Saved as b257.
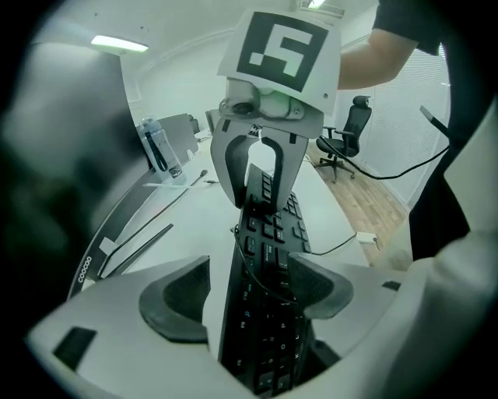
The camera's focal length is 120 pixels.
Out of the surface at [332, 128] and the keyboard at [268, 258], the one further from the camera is the surface at [332, 128].
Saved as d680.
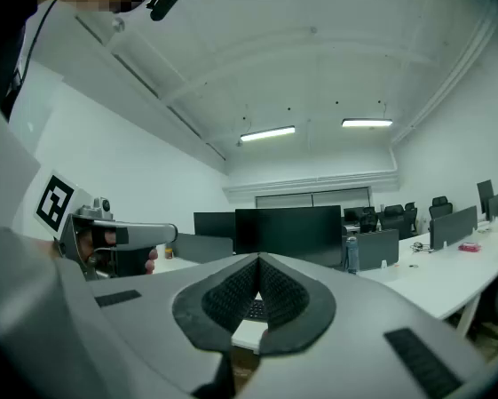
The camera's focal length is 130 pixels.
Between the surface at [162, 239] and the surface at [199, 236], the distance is 1094 mm.
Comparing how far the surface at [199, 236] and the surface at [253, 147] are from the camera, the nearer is the surface at [199, 236].
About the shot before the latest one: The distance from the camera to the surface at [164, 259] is 186 mm.
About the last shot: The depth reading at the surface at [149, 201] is 2050 mm.
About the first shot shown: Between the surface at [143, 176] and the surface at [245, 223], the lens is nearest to the surface at [245, 223].
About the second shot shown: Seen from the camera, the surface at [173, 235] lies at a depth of 154 mm.
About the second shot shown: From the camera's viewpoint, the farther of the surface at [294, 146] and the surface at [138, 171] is the surface at [294, 146].
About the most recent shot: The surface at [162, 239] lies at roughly 141 mm from the camera.
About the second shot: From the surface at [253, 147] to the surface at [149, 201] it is 3185 mm.
